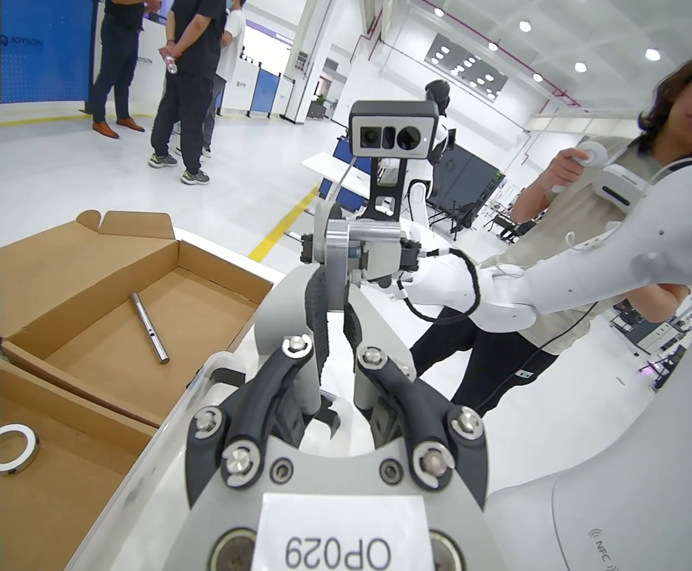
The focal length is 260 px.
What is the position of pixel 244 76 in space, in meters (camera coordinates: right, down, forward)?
(-1.549, -3.614, 4.177)

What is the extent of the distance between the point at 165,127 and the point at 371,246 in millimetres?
2708

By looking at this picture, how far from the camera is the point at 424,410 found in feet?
0.236

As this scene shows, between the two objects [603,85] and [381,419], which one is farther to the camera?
[603,85]

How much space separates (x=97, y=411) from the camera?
0.245m

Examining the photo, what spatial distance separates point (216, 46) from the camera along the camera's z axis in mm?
1689

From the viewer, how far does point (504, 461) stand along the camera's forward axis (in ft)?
4.544

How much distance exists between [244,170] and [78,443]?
317.4cm

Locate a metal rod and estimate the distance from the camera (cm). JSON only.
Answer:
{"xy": [151, 334], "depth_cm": 39.2}

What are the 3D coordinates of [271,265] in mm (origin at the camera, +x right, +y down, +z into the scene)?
(-456, -181, 1824)

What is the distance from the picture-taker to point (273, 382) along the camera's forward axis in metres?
0.079

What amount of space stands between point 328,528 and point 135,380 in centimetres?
40.7

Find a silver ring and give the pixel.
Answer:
(15, 446)

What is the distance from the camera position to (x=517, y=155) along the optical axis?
5.800m

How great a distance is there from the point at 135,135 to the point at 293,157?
2263 mm

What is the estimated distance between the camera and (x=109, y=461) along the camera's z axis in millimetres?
264

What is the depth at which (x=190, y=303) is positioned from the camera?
0.481m

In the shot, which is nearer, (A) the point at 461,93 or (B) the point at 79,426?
(B) the point at 79,426

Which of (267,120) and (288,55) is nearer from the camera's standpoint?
(288,55)
